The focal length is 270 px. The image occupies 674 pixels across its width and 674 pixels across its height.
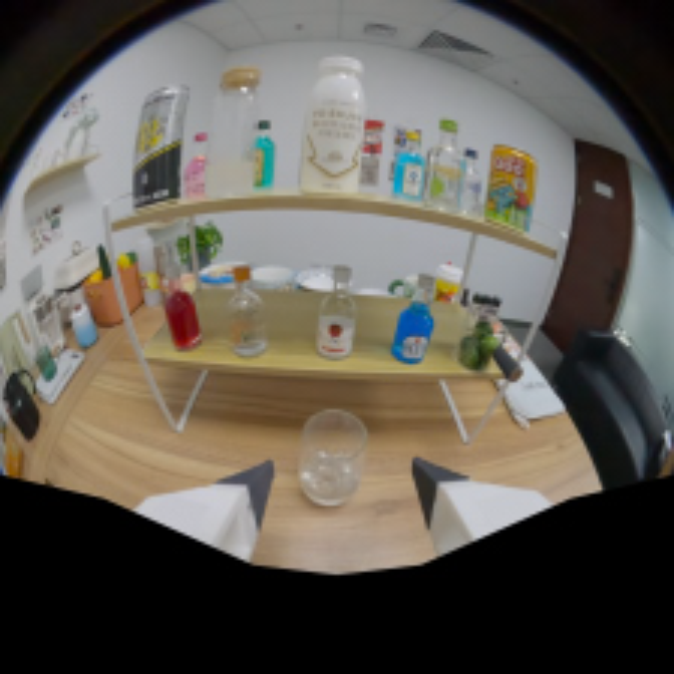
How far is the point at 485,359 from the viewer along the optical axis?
0.274 metres

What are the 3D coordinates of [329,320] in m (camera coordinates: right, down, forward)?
(-0.008, -0.018, 0.260)

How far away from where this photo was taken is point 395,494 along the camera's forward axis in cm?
30.4

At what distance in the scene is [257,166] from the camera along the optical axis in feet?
0.848

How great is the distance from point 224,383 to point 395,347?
329mm

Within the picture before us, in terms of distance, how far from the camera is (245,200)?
17.5cm

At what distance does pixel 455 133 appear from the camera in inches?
6.49

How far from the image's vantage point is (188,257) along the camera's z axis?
48.64 inches

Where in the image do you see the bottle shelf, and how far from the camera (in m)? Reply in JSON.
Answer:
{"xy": [323, 362], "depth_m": 0.282}

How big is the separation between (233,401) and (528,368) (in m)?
0.670

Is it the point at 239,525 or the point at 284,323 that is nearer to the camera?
the point at 239,525

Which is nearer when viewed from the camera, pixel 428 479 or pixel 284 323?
pixel 428 479

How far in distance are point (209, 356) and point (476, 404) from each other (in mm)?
468

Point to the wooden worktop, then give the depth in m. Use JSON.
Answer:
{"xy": [136, 443], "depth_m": 0.307}

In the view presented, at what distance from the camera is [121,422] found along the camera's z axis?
1.083 feet

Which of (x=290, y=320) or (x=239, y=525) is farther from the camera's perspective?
(x=290, y=320)

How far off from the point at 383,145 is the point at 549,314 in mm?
2553

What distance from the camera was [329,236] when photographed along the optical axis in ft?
6.341

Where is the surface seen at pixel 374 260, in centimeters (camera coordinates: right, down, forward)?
(30.3, -63.7, 205.3)

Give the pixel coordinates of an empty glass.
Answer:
(332,455)
